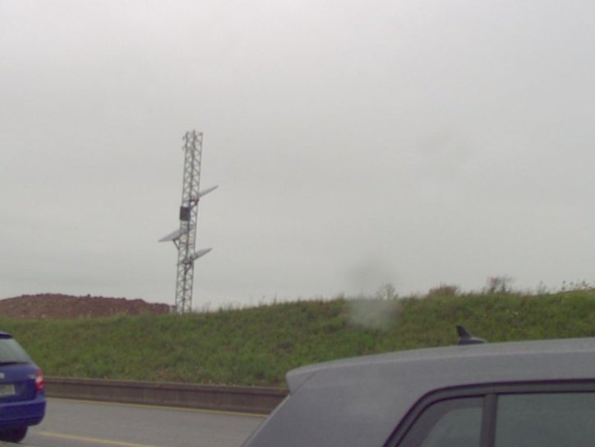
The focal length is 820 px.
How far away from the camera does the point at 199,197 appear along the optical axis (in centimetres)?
4384

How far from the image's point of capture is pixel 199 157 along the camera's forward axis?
4415cm

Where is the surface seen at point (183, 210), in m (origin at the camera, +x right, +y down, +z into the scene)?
(-6.28, -0.72, 43.54)

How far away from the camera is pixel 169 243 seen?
4326 cm

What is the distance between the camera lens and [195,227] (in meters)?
43.4

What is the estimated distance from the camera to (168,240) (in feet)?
143

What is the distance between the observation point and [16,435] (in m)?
7.77

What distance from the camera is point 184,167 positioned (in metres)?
43.9

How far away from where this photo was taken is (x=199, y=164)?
4401cm

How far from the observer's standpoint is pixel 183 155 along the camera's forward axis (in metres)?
44.0
